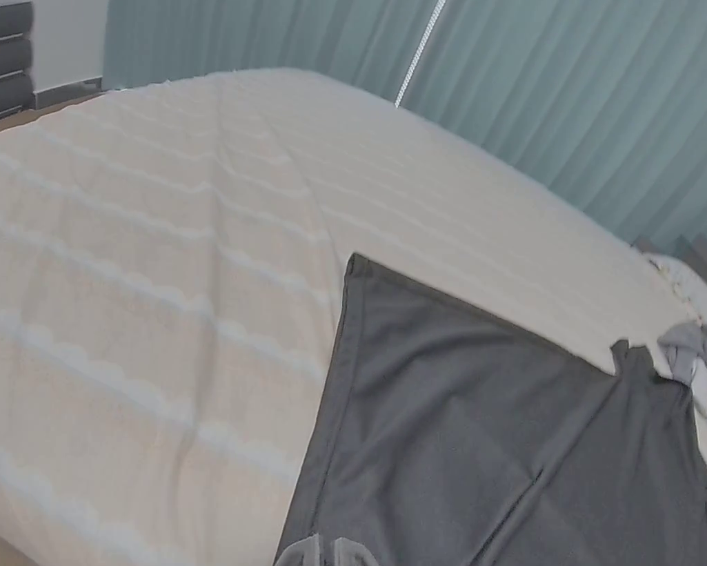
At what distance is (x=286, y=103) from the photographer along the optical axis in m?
0.760

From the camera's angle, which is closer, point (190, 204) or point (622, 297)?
point (190, 204)

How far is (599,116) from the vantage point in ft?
4.416

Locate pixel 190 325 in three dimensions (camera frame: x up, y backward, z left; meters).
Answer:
(-0.026, -0.228, 0.110)

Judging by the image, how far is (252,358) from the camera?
23.1 cm

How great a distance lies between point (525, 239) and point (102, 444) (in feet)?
2.292

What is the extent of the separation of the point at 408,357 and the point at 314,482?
12.8 cm

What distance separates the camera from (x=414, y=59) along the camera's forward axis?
1.437 metres

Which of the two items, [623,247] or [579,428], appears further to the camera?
[623,247]

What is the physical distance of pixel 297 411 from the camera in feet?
0.700

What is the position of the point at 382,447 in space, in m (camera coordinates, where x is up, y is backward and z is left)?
(-0.101, -0.206, -0.019)

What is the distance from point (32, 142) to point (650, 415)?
0.847 metres

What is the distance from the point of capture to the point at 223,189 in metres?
0.379

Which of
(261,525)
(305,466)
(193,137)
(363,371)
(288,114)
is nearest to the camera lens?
(261,525)

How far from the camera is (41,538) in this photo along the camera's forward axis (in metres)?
0.112

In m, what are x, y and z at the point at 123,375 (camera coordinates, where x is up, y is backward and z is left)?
(-0.050, -0.183, 0.137)

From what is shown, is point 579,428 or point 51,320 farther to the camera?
point 579,428

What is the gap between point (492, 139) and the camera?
1525 millimetres

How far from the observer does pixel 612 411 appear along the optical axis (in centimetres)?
34.7

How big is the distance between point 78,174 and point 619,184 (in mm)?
1920

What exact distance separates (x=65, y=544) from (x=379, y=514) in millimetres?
173

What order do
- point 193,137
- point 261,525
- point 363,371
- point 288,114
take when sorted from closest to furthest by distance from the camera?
1. point 261,525
2. point 363,371
3. point 193,137
4. point 288,114

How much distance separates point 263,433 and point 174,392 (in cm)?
5.9
